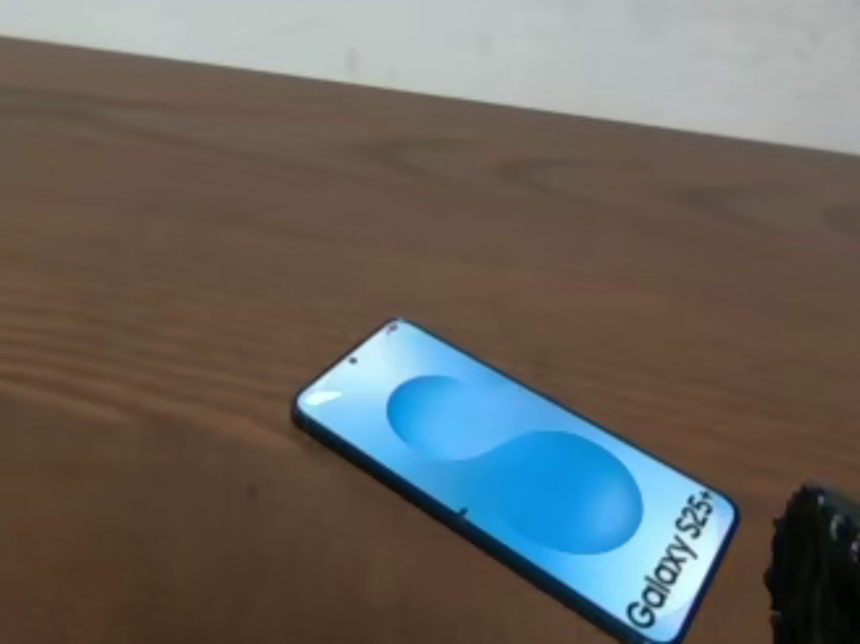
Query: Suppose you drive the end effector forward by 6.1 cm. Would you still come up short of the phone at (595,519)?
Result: yep
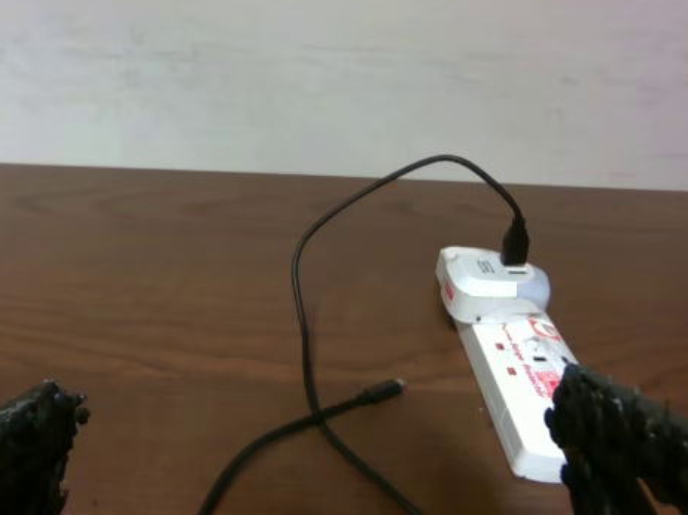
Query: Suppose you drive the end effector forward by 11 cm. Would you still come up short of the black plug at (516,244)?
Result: yep
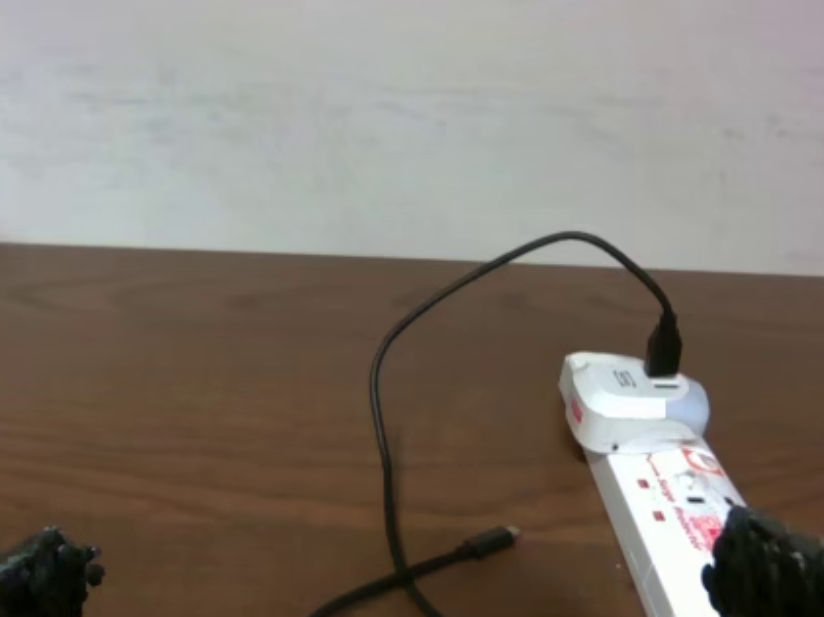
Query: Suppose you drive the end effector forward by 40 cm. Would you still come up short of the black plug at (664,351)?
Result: nope
